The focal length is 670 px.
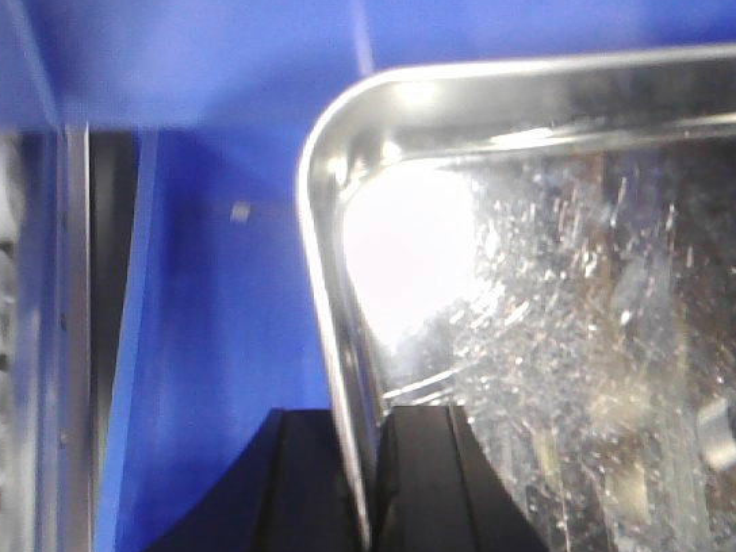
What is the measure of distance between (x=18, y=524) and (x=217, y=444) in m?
0.500

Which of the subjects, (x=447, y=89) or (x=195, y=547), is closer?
(x=195, y=547)

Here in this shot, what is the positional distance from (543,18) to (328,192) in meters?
0.079

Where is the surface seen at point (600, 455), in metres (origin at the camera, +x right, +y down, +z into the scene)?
(0.053, 0.041, 0.157)

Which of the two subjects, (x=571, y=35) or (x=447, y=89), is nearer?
(x=447, y=89)

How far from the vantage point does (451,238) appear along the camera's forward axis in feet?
0.527

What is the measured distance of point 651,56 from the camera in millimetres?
157

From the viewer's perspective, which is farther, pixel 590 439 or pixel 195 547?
pixel 590 439

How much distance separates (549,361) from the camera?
0.160m

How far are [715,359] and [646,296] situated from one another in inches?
0.93

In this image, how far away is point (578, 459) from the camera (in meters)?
0.155

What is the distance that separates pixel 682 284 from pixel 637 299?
0.57 inches

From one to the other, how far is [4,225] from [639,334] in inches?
7.04

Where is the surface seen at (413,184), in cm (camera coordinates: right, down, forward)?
(1.1, -2.2, 16.1)

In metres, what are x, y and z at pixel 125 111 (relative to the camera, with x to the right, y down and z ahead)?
(-0.064, -0.043, 0.174)

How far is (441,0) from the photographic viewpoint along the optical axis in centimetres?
16.3

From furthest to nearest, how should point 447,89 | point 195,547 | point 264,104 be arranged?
point 264,104 → point 447,89 → point 195,547

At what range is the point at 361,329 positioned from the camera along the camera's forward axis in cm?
14.6

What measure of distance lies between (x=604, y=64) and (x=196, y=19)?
94 millimetres

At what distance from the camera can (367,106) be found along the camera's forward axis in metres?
0.142

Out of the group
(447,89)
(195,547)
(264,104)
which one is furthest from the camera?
(264,104)

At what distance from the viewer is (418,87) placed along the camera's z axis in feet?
0.478

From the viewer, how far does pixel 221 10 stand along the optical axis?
15.0cm
